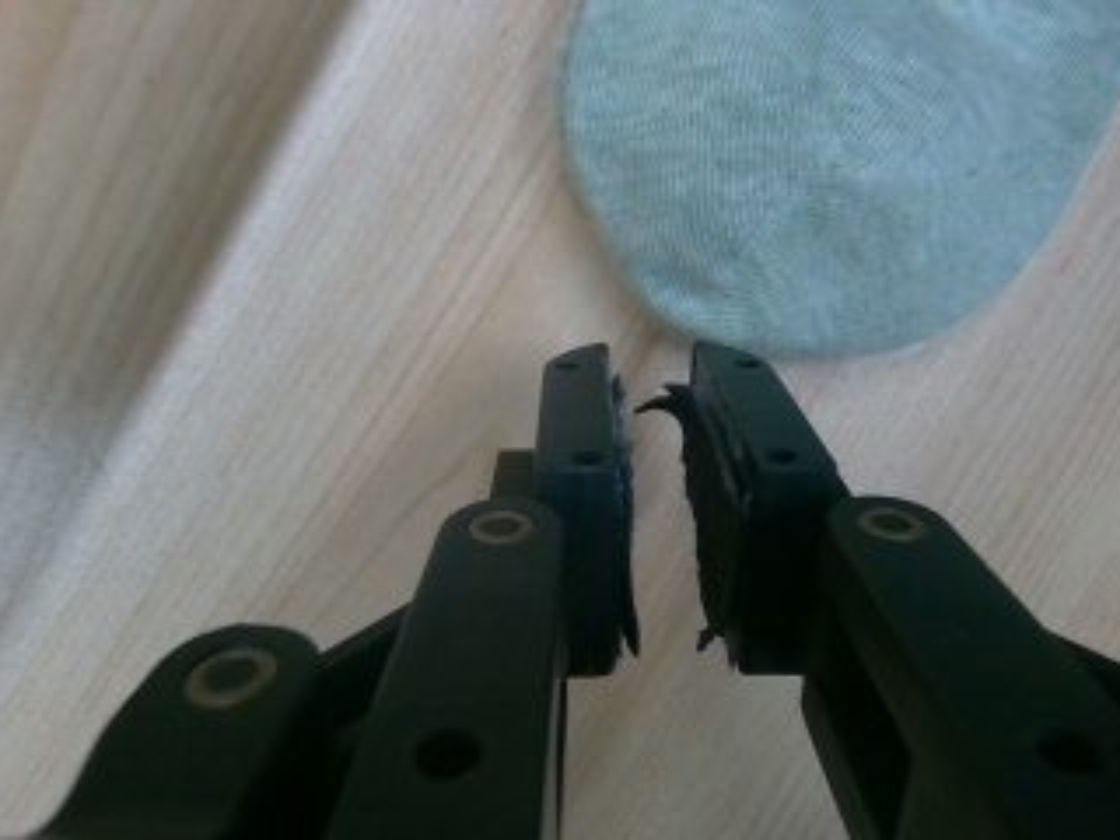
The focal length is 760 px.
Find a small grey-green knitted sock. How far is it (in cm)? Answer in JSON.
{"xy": [831, 148], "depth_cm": 11.0}
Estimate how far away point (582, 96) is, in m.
0.111
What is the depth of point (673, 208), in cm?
11.1
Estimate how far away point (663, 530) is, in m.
0.122
